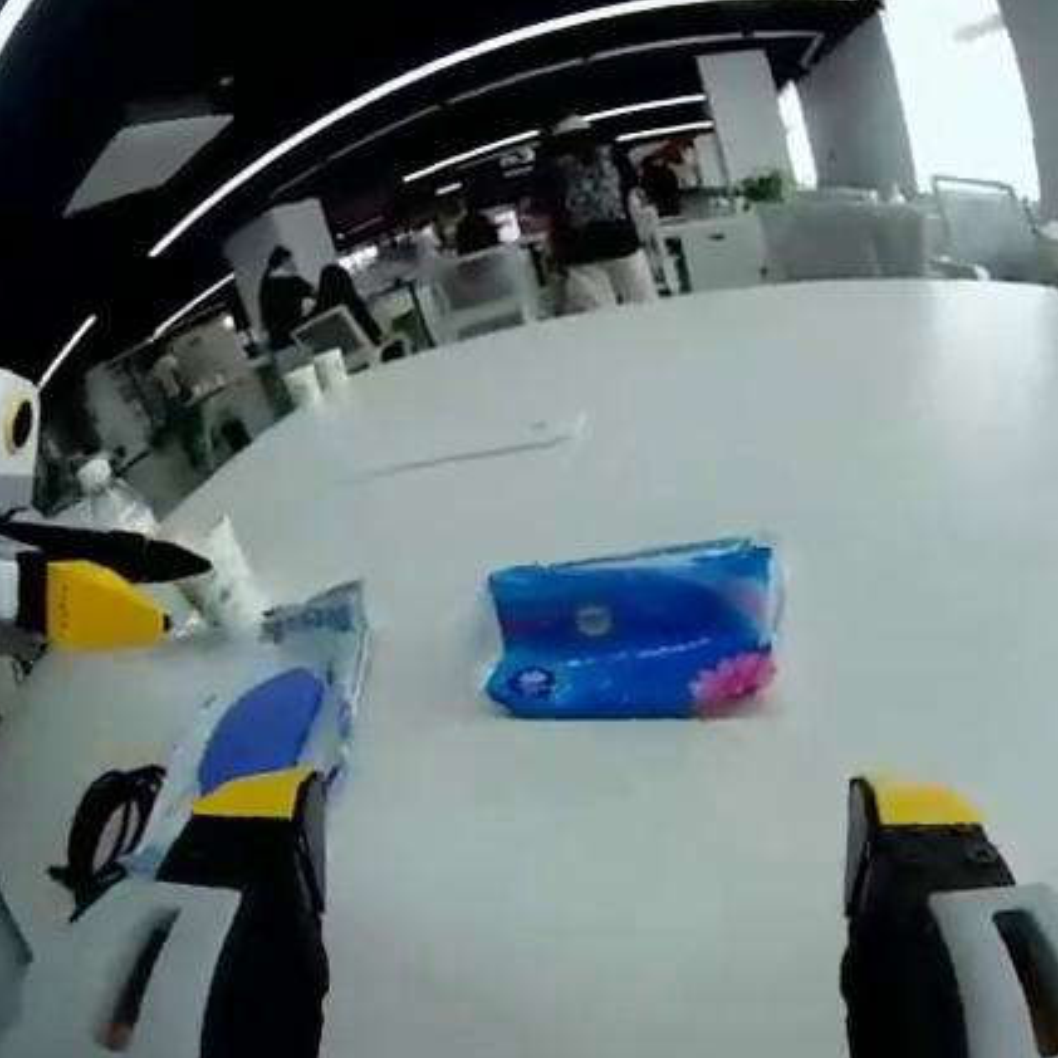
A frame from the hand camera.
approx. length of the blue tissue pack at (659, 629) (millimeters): 127
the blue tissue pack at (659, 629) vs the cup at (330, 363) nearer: blue tissue pack
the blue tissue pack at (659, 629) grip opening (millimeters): 75
